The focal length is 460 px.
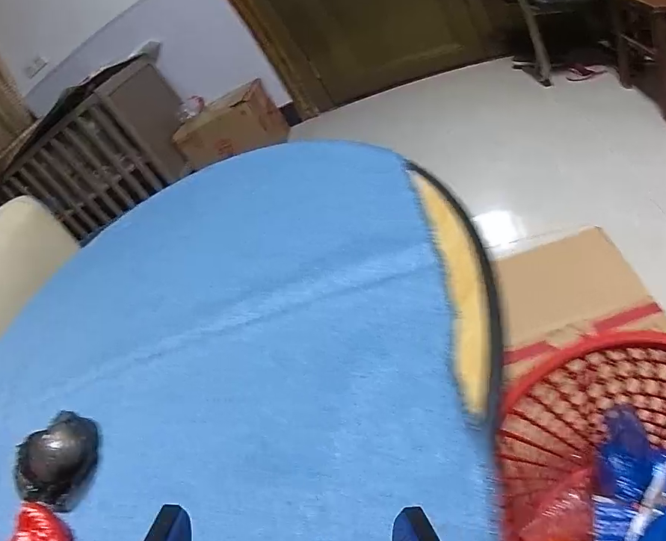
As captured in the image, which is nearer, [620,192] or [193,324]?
[193,324]

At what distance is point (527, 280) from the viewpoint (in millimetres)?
500

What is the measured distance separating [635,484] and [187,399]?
365 millimetres

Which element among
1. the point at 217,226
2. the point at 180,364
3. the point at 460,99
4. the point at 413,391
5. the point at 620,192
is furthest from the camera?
the point at 460,99

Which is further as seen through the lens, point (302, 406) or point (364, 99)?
point (364, 99)

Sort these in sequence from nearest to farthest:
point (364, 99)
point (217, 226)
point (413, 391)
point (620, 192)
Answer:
point (413, 391), point (217, 226), point (620, 192), point (364, 99)

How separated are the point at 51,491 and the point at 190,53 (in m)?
2.542

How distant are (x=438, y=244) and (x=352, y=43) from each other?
94.21 inches

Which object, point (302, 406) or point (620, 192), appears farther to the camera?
point (620, 192)

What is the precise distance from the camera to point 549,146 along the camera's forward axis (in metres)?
1.495

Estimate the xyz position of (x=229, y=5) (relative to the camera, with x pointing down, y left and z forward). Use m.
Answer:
(-1.486, 0.494, 2.158)

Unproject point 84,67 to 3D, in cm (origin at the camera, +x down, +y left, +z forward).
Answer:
(-132.6, 139.9, 228.4)

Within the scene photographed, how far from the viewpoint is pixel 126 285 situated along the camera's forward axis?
563 millimetres

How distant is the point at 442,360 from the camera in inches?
10.61

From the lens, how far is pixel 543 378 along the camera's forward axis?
284 millimetres

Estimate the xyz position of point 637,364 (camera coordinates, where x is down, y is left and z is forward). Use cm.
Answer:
(5.2, -22.4, 27.8)

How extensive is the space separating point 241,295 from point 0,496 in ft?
1.203

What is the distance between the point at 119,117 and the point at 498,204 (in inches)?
64.35

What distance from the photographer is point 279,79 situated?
2.464 metres

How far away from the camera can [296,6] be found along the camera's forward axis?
7.276 feet

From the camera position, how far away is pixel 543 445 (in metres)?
0.305

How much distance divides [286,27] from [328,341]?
2453 millimetres

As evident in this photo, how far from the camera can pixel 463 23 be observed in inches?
88.66
